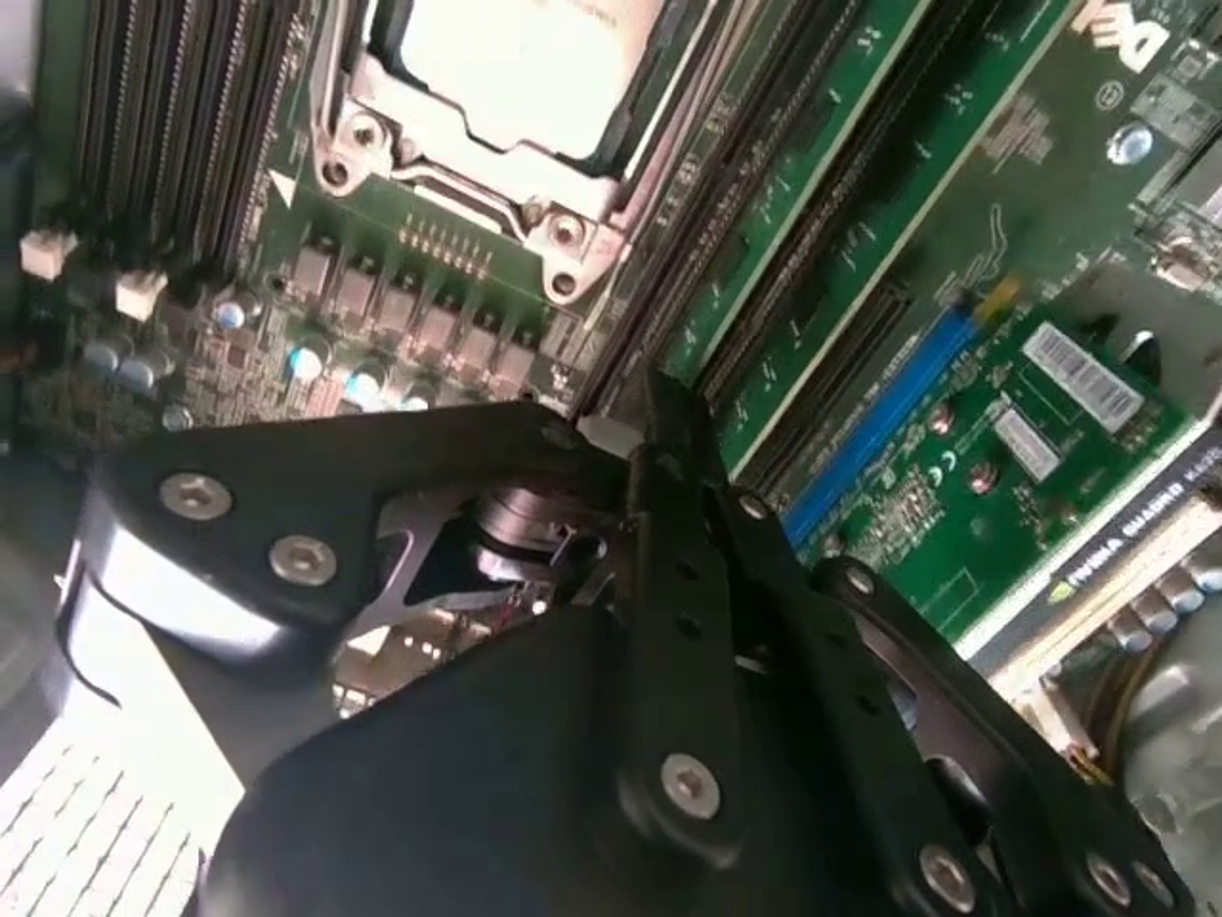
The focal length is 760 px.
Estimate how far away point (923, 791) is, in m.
0.08
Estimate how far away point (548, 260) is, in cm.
17.2
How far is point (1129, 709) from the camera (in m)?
0.23
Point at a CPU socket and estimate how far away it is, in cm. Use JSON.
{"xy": [537, 115], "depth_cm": 15.4}
